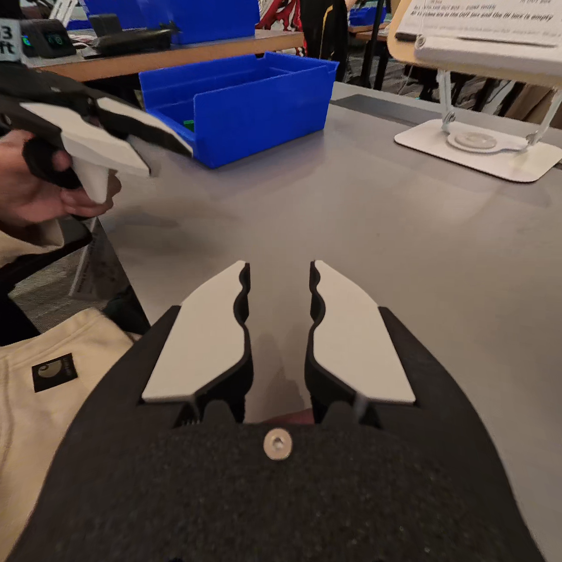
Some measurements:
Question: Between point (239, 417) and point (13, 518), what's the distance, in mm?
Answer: 176 mm.

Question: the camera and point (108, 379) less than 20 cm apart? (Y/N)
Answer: Y.

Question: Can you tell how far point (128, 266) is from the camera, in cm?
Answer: 25.2 cm.

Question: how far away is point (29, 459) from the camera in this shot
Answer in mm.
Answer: 183 mm.

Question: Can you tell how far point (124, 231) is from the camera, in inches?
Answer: 11.5 in.

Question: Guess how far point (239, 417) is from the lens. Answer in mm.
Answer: 158 mm.

